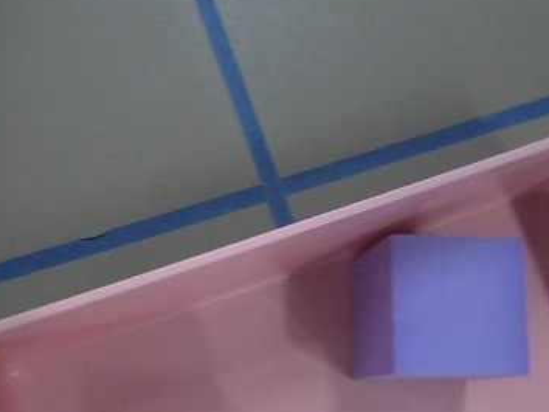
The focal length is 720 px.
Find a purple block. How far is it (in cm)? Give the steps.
Pixel: (439, 307)
Endpoints: (352, 307), (524, 307)
Size in pixels = 524 - 352 = 172 px
Real size: about 8.0 cm
Depth = focal length * real size / size in pixels = 720 * 8.0 / 172 = 33.5 cm
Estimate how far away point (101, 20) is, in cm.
39.5
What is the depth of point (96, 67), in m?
0.391
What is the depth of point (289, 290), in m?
0.373
